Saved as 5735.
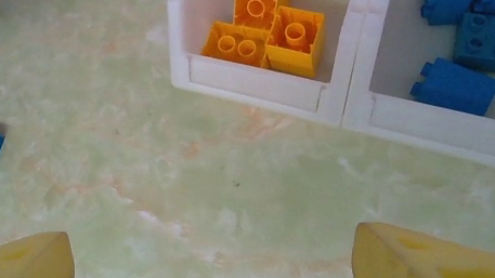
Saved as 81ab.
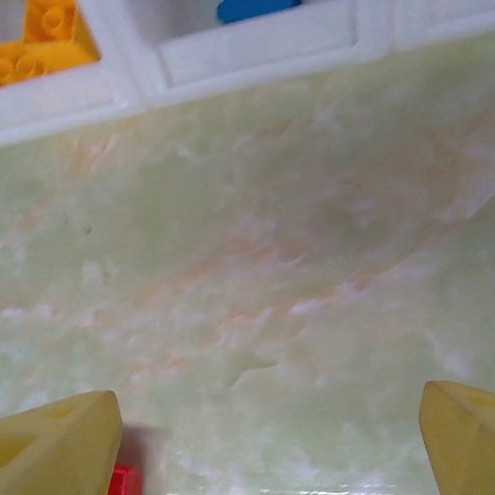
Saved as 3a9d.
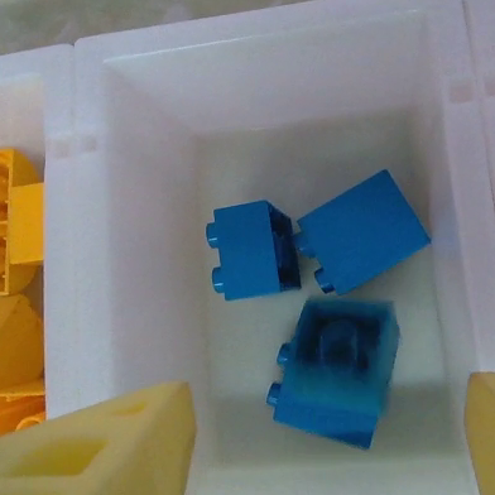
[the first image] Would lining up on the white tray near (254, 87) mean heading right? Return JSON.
{"value": true}

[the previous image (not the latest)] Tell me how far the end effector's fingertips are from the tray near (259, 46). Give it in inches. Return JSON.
{"value_in": 6.2}

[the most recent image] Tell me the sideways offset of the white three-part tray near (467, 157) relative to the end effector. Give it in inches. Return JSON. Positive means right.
{"right_in": 1.5}

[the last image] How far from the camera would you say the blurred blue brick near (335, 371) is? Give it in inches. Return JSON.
{"value_in": 7.4}

